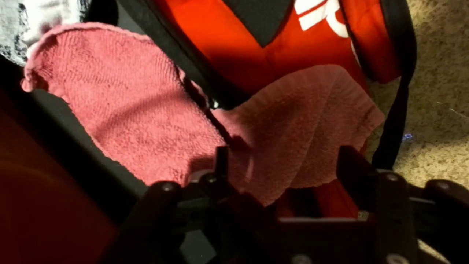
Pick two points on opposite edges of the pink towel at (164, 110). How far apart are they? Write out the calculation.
True span ~ 25.4 cm
Opposite edges: (21, 85), (360, 146)
Apparent span = sqrt((360 - 21)**2 + (146 - 85)**2) = 344 px
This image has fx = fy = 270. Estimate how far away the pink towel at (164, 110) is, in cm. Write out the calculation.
Depth = focal length * true span / apparent span = 270 * 25.4 / 344 = 19.9 cm
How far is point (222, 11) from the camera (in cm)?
13.5
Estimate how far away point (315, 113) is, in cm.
16.2
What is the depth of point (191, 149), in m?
0.181
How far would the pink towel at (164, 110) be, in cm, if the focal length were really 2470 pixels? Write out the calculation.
Depth = focal length * true span / apparent span = 2470 * 25.4 / 344 = 182.4 cm
